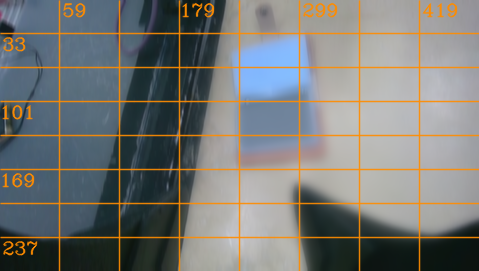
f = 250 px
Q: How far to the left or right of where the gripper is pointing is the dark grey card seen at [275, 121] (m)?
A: right by 0.042
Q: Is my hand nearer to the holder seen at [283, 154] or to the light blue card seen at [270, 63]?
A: holder
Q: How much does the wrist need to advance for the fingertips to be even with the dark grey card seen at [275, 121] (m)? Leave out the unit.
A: 0.145
